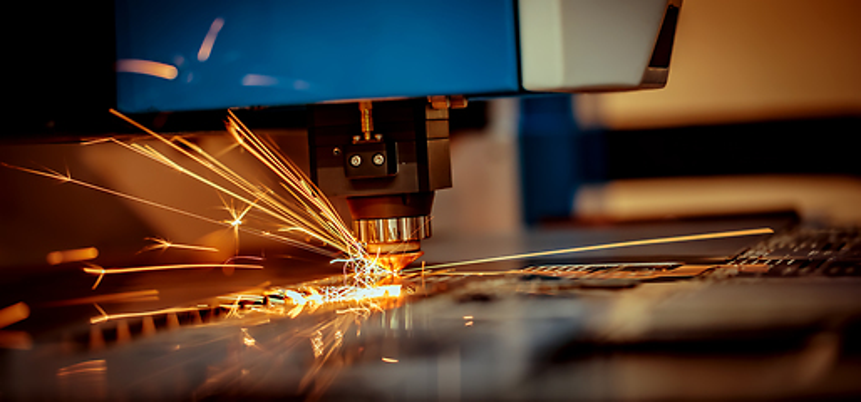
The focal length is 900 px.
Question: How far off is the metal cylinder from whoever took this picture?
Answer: Somewhere near 53.2 cm.

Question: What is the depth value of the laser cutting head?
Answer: Maybe 52.0 cm.

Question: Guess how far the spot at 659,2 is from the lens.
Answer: It's 49.3 cm away.

